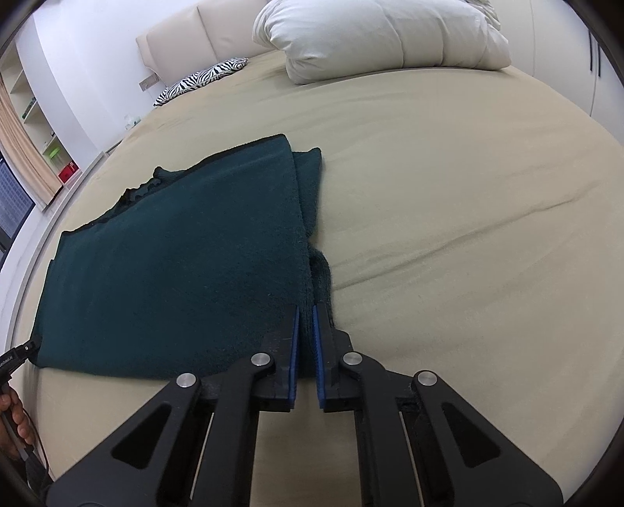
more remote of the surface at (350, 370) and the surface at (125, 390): The surface at (125, 390).
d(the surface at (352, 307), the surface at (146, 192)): 32.7 cm.
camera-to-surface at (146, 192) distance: 29.2 cm.
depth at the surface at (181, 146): 38.0 cm.
